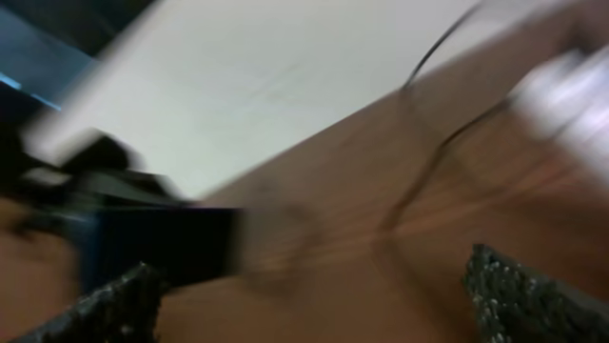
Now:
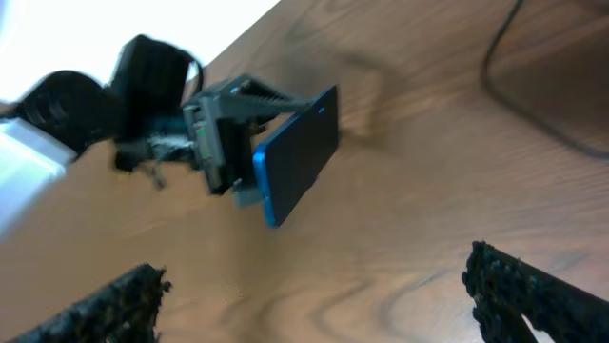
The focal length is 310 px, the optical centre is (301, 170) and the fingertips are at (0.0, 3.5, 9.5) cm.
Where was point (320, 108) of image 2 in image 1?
[197, 213]
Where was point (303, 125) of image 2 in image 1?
[164, 216]
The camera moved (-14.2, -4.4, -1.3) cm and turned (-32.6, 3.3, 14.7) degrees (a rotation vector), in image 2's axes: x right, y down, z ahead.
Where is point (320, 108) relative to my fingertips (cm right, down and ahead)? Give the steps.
Same point in image 1: (197, 213)
Lens distortion: small
Without the rotation = (197, 213) rotated by (32.6, -3.3, -14.7) degrees = (161, 60)
Shift in x = 161 − 320 = -159 px
Pixels from centre = 161 − 301 = -140 px
Depth = (focal length × move right − pixels from centre × move ahead) ÷ shift = (310 × (-14.2) − (-140) × (-1.3)) ÷ (-159) = (-4402 − 182) ÷ (-159) = -4584 ÷ (-159) = 28.8 cm
Right of the camera = (x − centre x) × depth ÷ focal length = (320 − 301) × 28.8 ÷ 310 = 1.8 cm
Down from the camera = (y − centre y) × depth ÷ focal length = (108 − 170) × 28.8 ÷ 310 = -5.8 cm
From the fingertips = (right, down, depth) − fingertips = (1.8, -5.8, 28.8) − (0.0, 3.5, 9.5) = (1.8, -9.3, 19.3) cm
Would closing now pinch that exact spot? no
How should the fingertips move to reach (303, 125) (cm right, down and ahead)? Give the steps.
Same point in image 1: (164, 216)
Lens distortion: small
Without the rotation = (164, 216) rotated by (32.6, -3.3, -14.7) degrees = (128, 73)
Shift in x = 128 − 303 = -175 px
Pixels from centre = 128 − 301 = -173 px
Depth = (focal length × move right − pixels from centre × move ahead) ÷ shift = (310 × (-14.2) − (-173) × (-1.3)) ÷ (-175) = (-4402 − 224.9) ÷ (-175) = -4626.9 ÷ (-175) = 26.4 cm
Right of the camera = (x − centre x) × depth ÷ focal length = (303 − 301) × 26.4 ÷ 310 = 0.2 cm
Down from the camera = (y − centre y) × depth ÷ focal length = (125 − 170) × 26.4 ÷ 310 = -3.8 cm
From the fingertips = (right, down, depth) − fingertips = (0.2, -3.8, 26.4) − (0.0, 3.5, 9.5) = (0.2, -7.3, 16.9) cm
Would closing now pinch that exact spot? no
